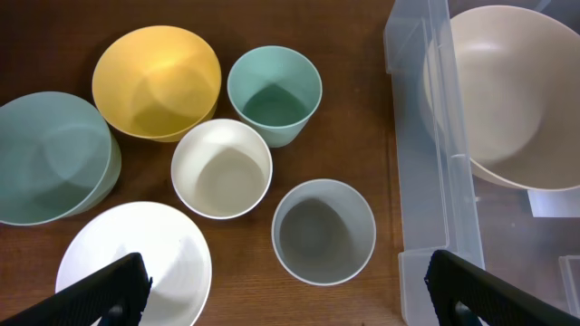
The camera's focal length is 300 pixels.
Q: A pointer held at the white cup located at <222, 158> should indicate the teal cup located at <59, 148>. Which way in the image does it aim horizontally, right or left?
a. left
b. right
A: a. left
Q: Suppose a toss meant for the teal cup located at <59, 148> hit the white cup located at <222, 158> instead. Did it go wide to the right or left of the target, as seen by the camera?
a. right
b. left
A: a. right
